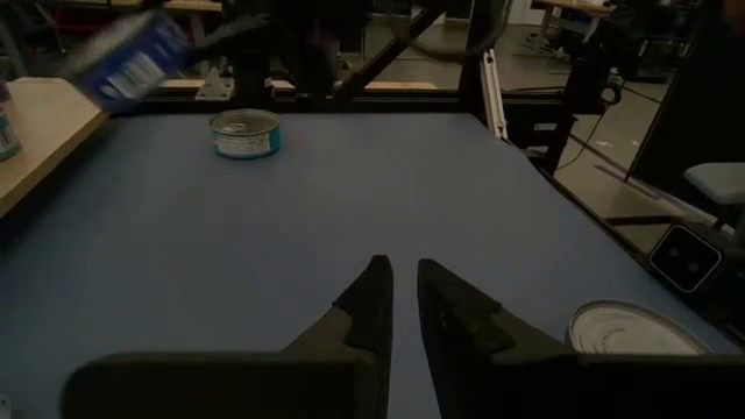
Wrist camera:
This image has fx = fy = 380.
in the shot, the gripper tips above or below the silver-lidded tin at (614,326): Above.
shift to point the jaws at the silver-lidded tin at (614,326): Right 14 cm / down 9 cm.
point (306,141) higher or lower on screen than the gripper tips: Higher.
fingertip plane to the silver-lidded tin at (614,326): 10 cm.
